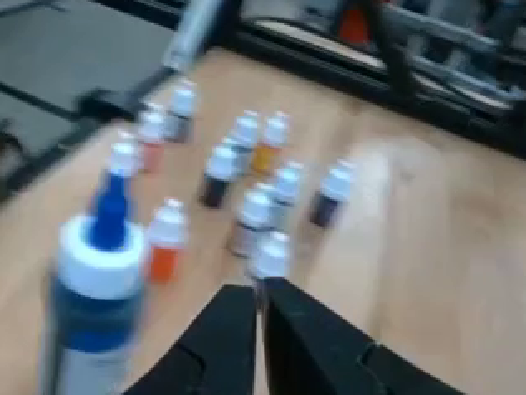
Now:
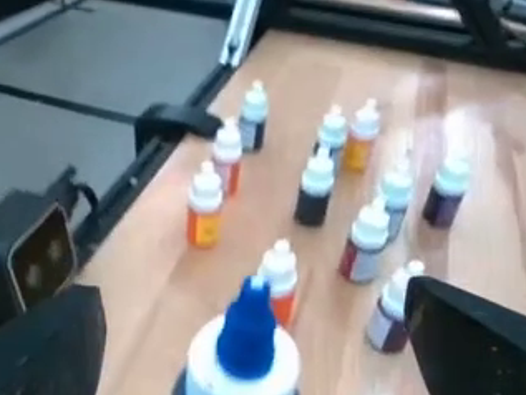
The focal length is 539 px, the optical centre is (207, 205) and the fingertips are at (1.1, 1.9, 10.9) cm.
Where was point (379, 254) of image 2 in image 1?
[258, 233]
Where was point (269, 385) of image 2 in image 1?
[118, 258]
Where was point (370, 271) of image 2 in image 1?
[249, 246]
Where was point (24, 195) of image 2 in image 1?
out of view
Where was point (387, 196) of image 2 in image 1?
[275, 188]
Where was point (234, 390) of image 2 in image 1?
[91, 257]
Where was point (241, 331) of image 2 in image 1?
[102, 210]
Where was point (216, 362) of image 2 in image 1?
[79, 236]
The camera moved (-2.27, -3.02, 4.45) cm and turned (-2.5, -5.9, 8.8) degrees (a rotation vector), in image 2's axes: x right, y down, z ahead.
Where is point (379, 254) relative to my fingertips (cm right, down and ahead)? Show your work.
In image 1: (258, 233)
Lens distortion: small
Corrected for the turn = (258, 233) rotated by (2.5, 5.9, -8.8) degrees = (316, 197)
Shift in x = 316 - 379 = -63 px
Pixels from centre = 316 - 207 = 109 px
Depth = (focal length * move right - pixels from centre * move ahead) / shift = (539 * (-2.27) - 109 * 4.45) / (-63) = (-1223.53 - 485.05) / (-63) = -1708.58 / (-63) = 27.1 cm
Right of the camera = (x - centre x) * depth / focal length = (379 - 207) * 27.1 / 539 = 8.6 cm
Down from the camera = (y - centre y) * depth / focal length = (254 - 205) * 27.1 / 539 = 2.5 cm
Offset = (right, down, depth) - fingertips = (8.6, 2.5, 27.1) - (1.1, 1.9, 10.9) = (7.5, 0.6, 16.2) cm
If I closed now, would that point be between the fingertips? no
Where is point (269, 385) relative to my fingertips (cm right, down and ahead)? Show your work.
In image 1: (118, 258)
Lens distortion: small
Corrected for the turn = (118, 258) rotated by (2.5, 5.9, -8.8) degrees = (181, 243)
Shift in y = 243 - 385 = -142 px
Pixels from centre = 243 - 205 = 38 px
Depth = (focal length * move down - pixels from centre * move ahead) / shift = (539 * (-3.02) - 38 * 4.45) / (-142) = (-1627.78 - 169.1) / (-142) = -1796.88 / (-142) = 12.7 cm
Right of the camera = (x - centre x) * depth / focal length = (269 - 207) * 12.7 / 539 = 1.5 cm
Down from the camera = (y - centre y) * depth / focal length = (385 - 205) * 12.7 / 539 = 4.2 cm
Offset = (right, down, depth) - fingertips = (1.5, 4.2, 12.7) - (1.1, 1.9, 10.9) = (0.4, 2.3, 1.8) cm
If I closed now, would that point be between the fingertips? no
